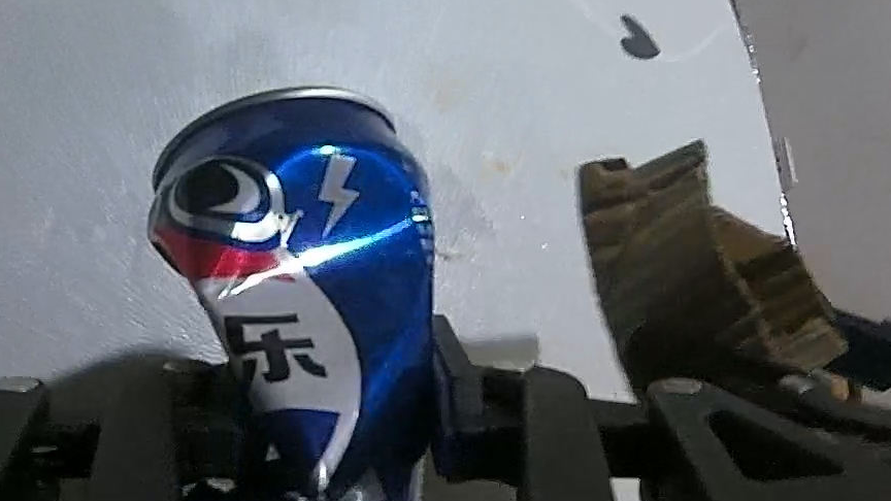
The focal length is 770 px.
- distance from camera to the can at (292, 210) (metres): 0.113
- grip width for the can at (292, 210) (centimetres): 3.5
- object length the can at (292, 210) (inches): 2.6
